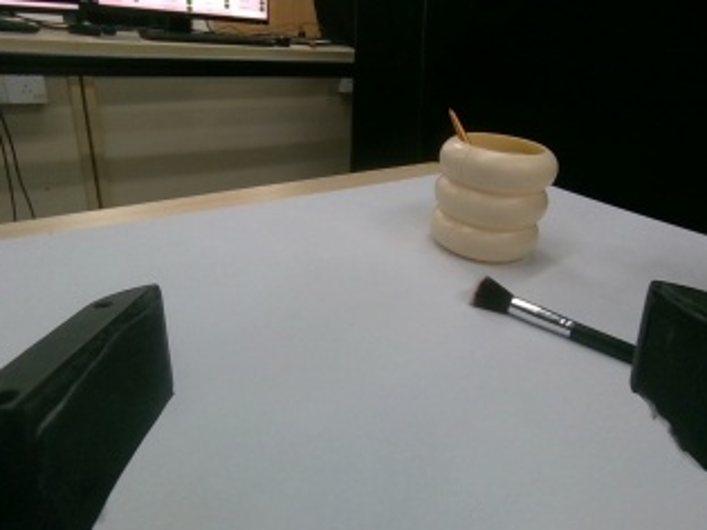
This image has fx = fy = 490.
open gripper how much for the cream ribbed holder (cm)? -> about 10 cm
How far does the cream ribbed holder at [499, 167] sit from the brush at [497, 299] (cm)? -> about 11 cm
